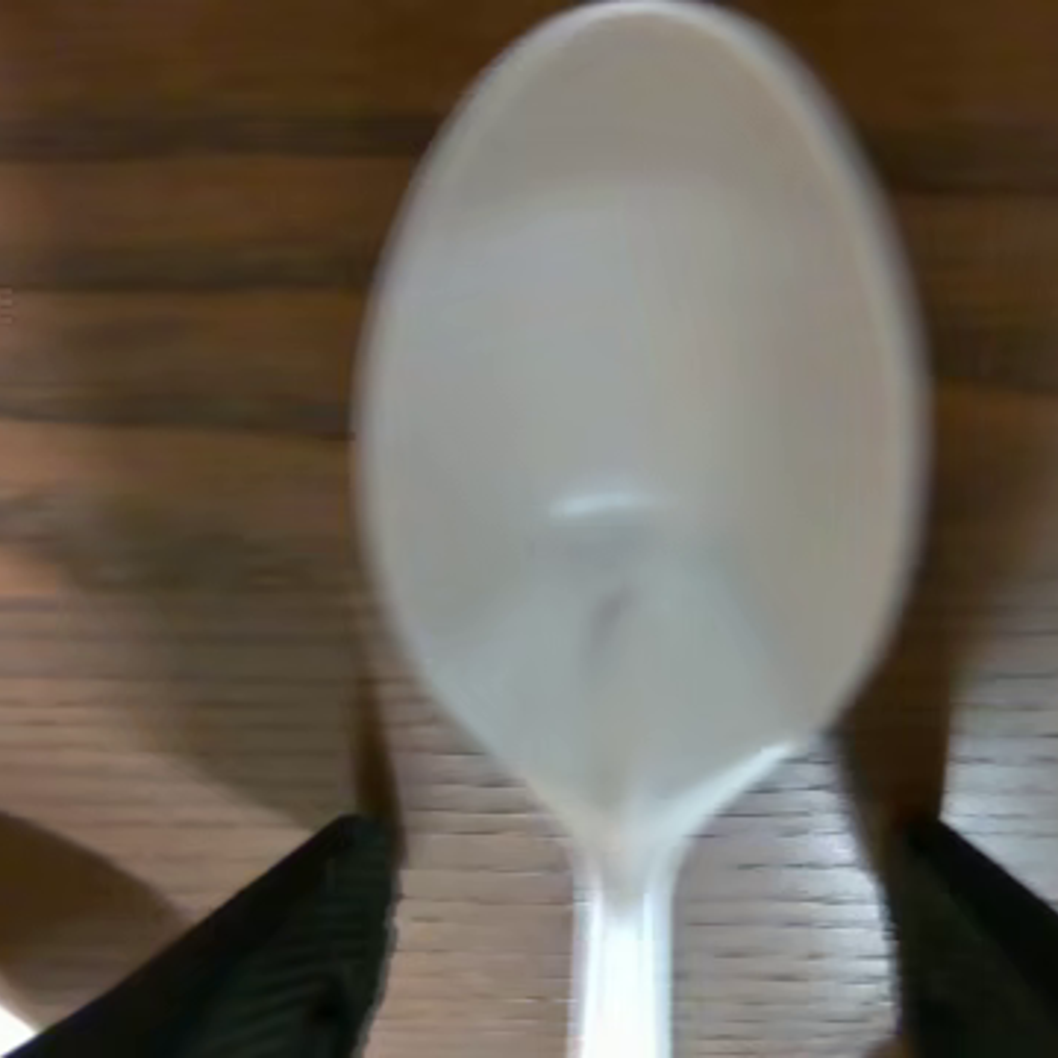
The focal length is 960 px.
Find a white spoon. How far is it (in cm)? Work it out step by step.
Pixel: (642, 386)
Edge pixels: (368, 530), (915, 530)
Size in pixels = 915 − 368 = 547 px
Real size ≈ 4.4 cm
Depth = focal length × real size ÷ size in pixels = 960 × 4.4 ÷ 547 = 7.7 cm
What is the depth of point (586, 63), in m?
0.06
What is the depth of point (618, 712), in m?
0.08
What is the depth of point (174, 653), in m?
0.09
